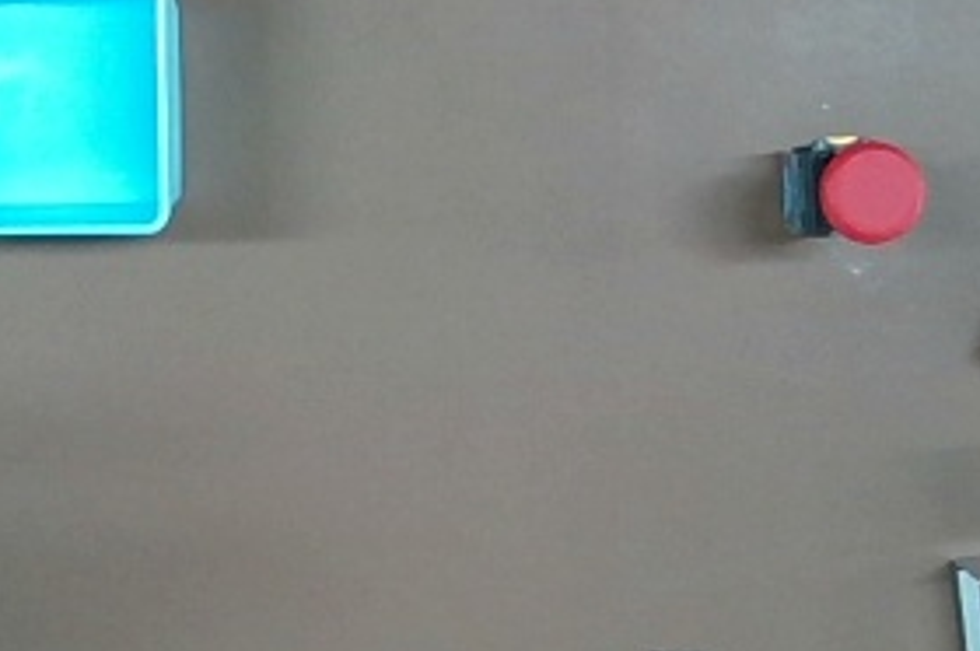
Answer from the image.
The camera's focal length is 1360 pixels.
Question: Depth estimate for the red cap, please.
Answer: About 0.505 m.

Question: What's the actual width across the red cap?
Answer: About 0.039 m.

